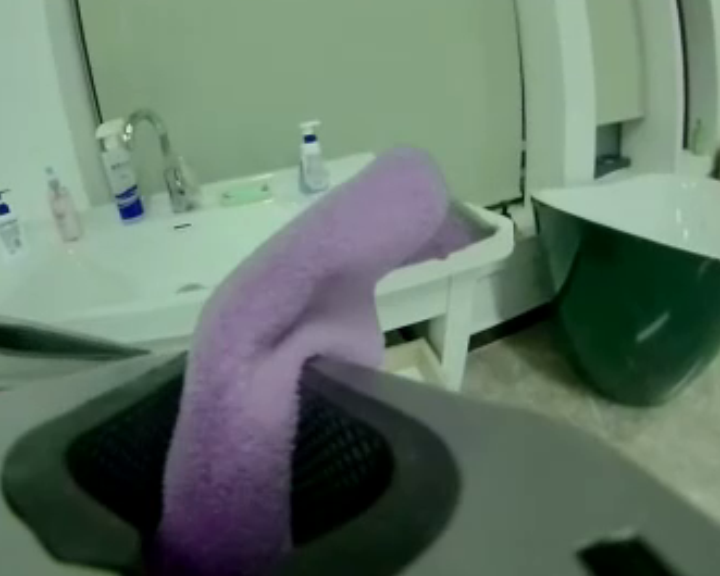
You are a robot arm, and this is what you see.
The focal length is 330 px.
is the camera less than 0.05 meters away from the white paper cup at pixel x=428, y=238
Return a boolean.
Can't see any white paper cup
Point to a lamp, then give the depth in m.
Lamp not found
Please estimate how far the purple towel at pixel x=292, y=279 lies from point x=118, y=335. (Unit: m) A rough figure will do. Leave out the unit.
0.36
